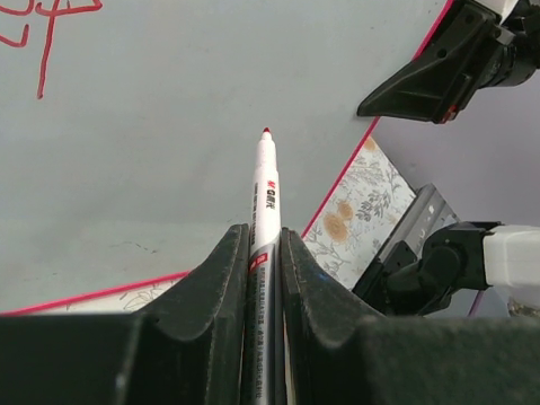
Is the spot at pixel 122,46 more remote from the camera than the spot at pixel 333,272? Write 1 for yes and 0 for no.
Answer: 0
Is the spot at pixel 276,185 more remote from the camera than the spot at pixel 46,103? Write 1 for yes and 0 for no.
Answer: 0
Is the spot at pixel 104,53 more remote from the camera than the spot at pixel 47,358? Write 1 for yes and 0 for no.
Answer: 1
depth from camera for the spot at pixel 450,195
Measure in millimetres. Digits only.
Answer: 781
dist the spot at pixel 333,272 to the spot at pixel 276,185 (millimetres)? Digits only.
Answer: 374
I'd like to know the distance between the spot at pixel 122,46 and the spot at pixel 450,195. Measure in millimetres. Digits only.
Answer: 693
